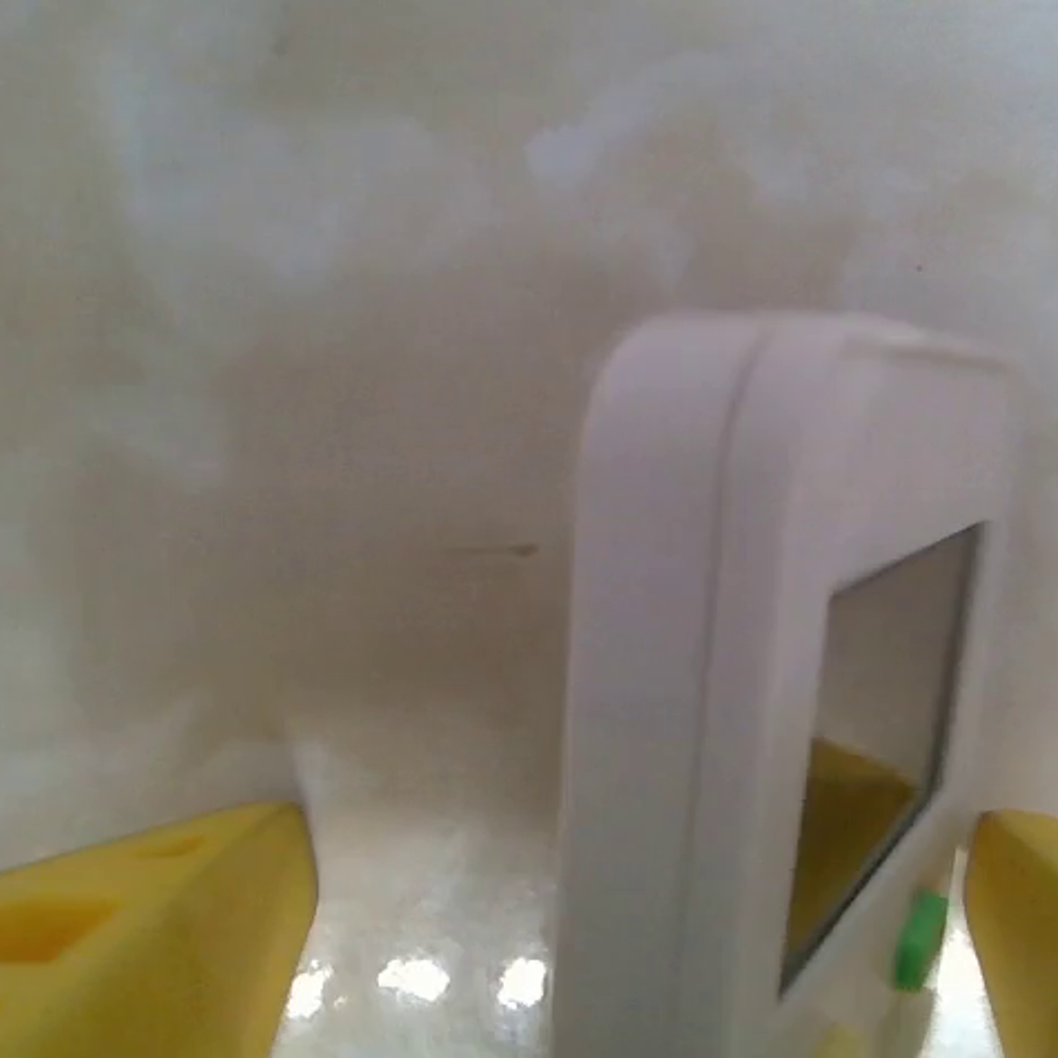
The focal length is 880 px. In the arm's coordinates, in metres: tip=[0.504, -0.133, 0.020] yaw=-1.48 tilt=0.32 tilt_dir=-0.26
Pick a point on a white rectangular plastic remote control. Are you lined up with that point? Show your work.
White rectangular plastic remote control: at (780, 658)
Spot straight below the gripper: (637, 845)
Offset right in the picture ≈ 0.004 m
Offset up in the picture ≈ 0.032 m
Picture right, in the arm's axes = (cos(yaw), sin(yaw)) = (cos(-1.48), sin(-1.48)) = (0.091, -0.996)
Picture up, in the arm's axes = (-sin(yaw), cos(yaw)) = (0.996, 0.091)
Move = offset right · picture right + offset up · picture up = 0.004 · (0.091, -0.996) + 0.032 · (0.996, 0.091) = (0.032, -0.001) m
Target = tip + move = (0.504, -0.133) + (0.032, -0.001) = (0.536, -0.134) m
Distance to move = √(0.032² + (-0.001)²) = 0.032 m
Lined up (within 0.02 m)? 0.032 ≥ 0.02, so no
